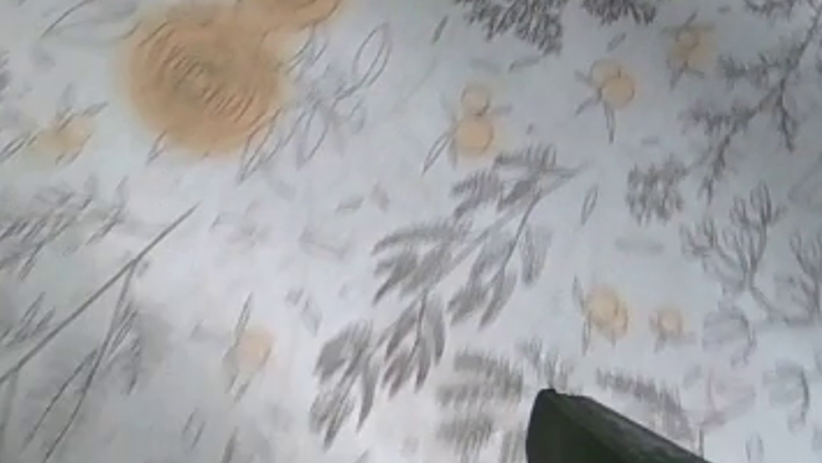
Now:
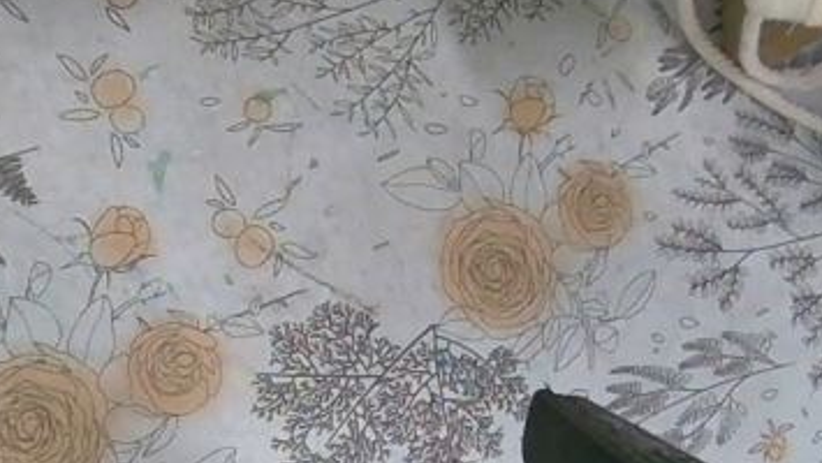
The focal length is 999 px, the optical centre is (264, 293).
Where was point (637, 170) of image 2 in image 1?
out of view
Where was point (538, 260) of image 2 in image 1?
out of view
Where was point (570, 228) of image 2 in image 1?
out of view
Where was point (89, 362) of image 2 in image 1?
out of view
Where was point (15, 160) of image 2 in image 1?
out of view
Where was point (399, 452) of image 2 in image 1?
out of view
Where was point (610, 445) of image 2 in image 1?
on the gripper
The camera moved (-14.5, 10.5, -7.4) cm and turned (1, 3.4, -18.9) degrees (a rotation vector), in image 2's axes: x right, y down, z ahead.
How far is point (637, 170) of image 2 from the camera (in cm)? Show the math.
Match in image 1: out of view, so can't triangulate
Depth ≈ 32.8 cm
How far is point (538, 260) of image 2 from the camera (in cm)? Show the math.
Match in image 1: out of view, so can't triangulate
Depth ≈ 31.3 cm
